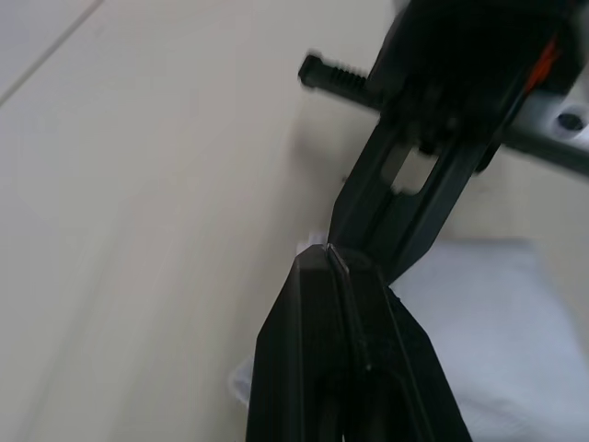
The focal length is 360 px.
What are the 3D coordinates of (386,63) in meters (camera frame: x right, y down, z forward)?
(0.026, -0.044, 0.102)

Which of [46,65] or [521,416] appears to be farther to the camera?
[46,65]

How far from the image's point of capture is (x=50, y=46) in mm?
262

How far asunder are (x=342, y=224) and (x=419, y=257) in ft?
0.082

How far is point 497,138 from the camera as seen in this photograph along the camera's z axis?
10.4cm

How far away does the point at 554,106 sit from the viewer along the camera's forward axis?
0.324ft

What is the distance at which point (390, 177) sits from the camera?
0.119 metres

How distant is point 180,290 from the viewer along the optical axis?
14.9 cm

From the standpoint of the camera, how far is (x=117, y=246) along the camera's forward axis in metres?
0.164

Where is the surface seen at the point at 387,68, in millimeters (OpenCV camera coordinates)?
(27, -43, 103)

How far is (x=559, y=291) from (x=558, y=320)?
12 mm

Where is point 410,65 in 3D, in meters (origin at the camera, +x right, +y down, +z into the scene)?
(0.033, -0.043, 0.102)

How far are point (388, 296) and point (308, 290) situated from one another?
15mm

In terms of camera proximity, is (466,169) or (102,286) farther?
(102,286)

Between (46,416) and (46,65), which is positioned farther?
(46,65)

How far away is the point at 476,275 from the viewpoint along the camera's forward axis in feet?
0.445

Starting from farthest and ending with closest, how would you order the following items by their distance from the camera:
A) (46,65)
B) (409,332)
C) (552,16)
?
(46,65), (552,16), (409,332)

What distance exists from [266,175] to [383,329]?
0.127 metres

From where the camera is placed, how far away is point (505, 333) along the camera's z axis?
12.4 cm

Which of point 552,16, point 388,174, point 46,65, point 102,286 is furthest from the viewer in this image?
point 46,65

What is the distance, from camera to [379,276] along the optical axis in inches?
2.89

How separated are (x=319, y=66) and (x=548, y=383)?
13.4 centimetres

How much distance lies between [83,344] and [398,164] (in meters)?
0.136
